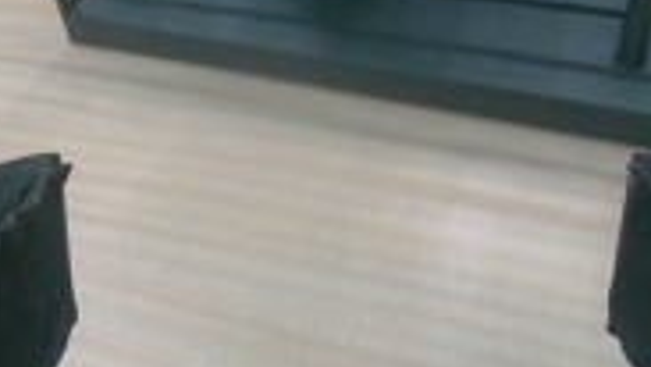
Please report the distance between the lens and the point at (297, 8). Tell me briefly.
The point at (297, 8) sits 27.6 cm from the camera.
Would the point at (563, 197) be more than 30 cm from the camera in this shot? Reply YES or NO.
NO
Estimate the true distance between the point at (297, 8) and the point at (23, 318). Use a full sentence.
The actual distance between the point at (297, 8) and the point at (23, 318) is close to 21.0 cm.
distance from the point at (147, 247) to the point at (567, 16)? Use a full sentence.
The distance separating the point at (147, 247) and the point at (567, 16) is roughly 15.0 cm.
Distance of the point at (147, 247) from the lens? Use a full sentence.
The distance between the lens and the point at (147, 247) is 22.7 cm.
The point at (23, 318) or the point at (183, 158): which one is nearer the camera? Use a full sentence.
Between the point at (23, 318) and the point at (183, 158), the one closer to the camera is the point at (23, 318).
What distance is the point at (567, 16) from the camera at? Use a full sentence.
Looking through the camera, the point at (567, 16) is about 25.0 cm away.
